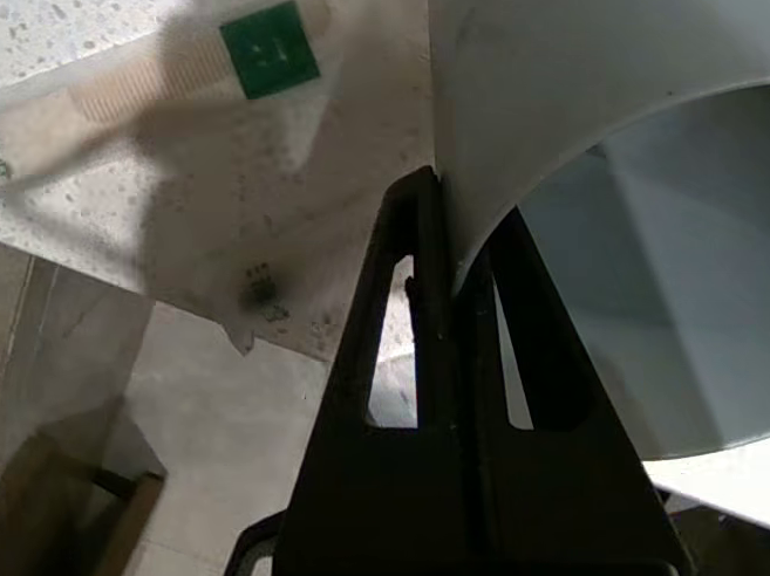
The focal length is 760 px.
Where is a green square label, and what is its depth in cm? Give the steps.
Location: (268, 49)
Opposite edges: (256, 12), (283, 89)
Apparent span = sqrt((283 - 256)**2 + (89 - 12)**2) = 82 px
Real span ~ 2.8 cm
Distance from the camera = focal length * real span / apparent span = 760 * 2.8 / 82 = 26.0 cm
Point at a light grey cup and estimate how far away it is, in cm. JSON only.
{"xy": [758, 187], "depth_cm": 15.0}
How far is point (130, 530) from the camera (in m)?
1.39
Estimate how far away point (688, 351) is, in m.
0.15
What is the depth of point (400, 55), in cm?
27.1
